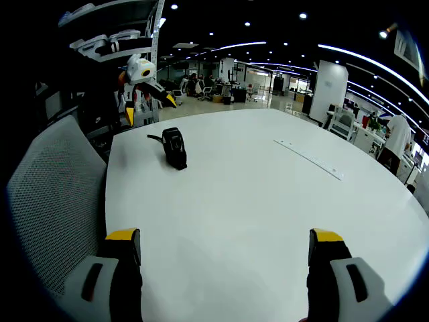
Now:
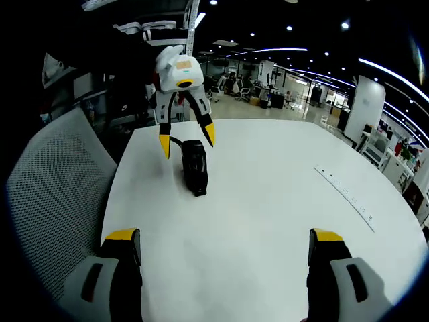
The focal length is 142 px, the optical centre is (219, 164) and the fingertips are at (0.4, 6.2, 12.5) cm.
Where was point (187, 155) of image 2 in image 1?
[168, 140]
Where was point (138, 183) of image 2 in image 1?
[128, 179]
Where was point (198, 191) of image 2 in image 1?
[180, 166]
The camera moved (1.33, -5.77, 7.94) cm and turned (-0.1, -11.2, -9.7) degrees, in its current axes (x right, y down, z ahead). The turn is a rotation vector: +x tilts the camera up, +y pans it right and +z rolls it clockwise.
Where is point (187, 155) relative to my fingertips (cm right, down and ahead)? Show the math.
Match in image 1: (168, 140)
Lens distortion: too large to triangulate
Depth ~ 26.4 cm
Right of the camera ~ -6.1 cm
Down from the camera ~ -1.7 cm
From the fingertips = (right, down, depth) - fingertips = (-6.1, -1.7, 26.4) - (0.4, 6.2, 12.5) = (-6.5, -7.9, 13.9) cm
Is that point where the fingertips would close? no
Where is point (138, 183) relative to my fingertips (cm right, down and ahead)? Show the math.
Match in image 1: (128, 179)
Lens distortion: too large to triangulate
Depth ~ 28.6 cm
Right of the camera ~ -18.6 cm
Down from the camera ~ 4.3 cm
From the fingertips = (right, down, depth) - fingertips = (-18.6, 4.3, 28.6) - (0.4, 6.2, 12.5) = (-19.0, -1.9, 16.1) cm
Is that point where the fingertips would close? no
